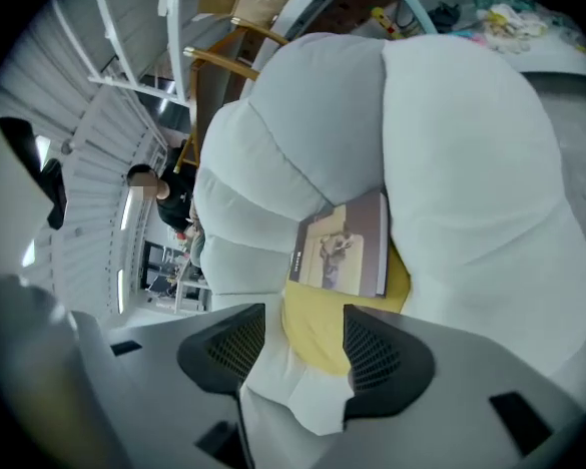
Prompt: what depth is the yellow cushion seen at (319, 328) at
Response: 0.273 meters

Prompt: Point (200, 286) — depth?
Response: 2.070 meters

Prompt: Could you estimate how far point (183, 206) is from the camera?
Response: 1.005 meters

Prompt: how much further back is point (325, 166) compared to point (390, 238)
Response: 0.050 meters

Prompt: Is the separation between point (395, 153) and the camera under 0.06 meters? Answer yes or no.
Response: no

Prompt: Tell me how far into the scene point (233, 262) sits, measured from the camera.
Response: 0.463 meters

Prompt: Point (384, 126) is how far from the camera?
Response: 0.142 meters

